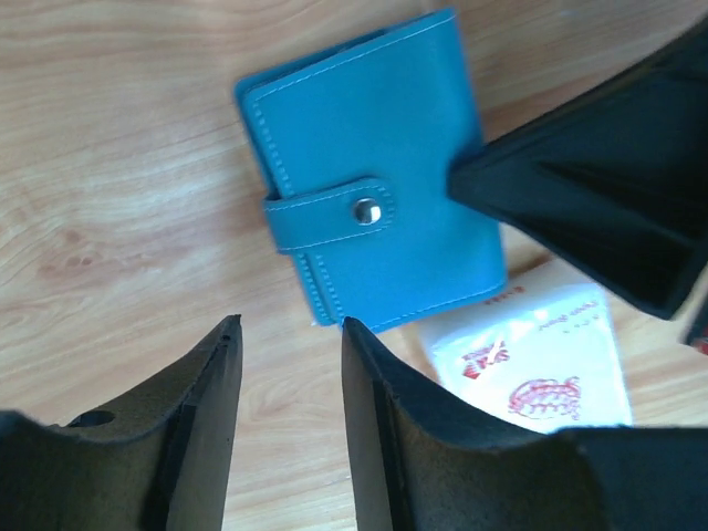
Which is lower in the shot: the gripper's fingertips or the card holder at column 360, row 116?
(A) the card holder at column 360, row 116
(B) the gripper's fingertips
B
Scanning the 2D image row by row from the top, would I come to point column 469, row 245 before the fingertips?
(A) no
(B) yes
B
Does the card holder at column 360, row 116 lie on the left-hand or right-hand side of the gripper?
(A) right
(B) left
A
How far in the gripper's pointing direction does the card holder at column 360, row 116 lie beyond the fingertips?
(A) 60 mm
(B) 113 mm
A
